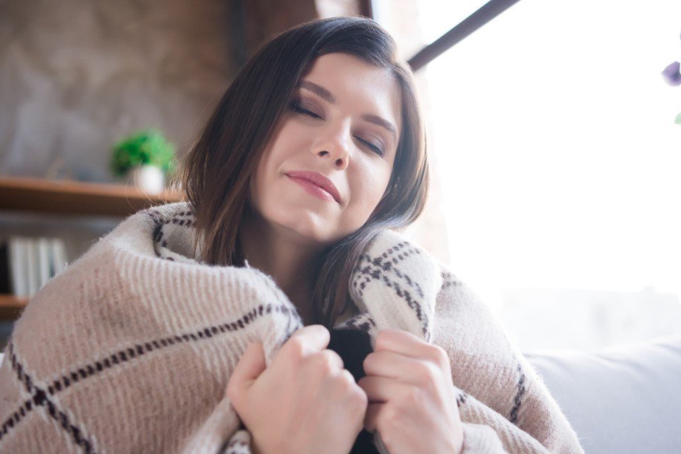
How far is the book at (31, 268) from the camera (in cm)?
246.3
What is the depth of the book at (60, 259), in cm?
252.3
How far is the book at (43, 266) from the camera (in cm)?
248.2
